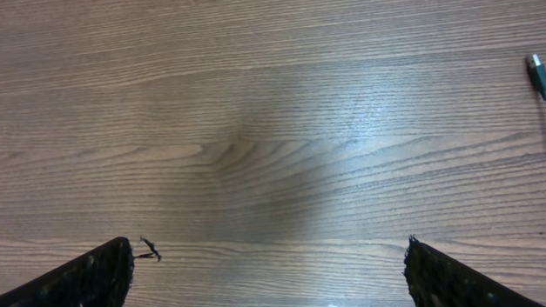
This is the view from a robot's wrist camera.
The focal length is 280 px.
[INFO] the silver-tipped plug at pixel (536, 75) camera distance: 11.9 inches.
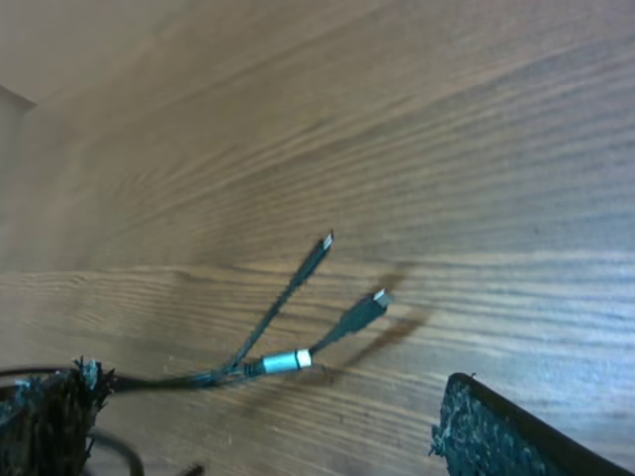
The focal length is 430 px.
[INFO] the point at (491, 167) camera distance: 10.3 inches.
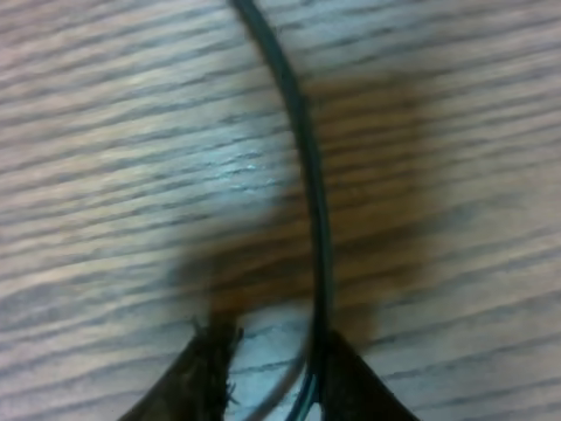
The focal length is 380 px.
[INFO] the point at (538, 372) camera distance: 3.8 inches.
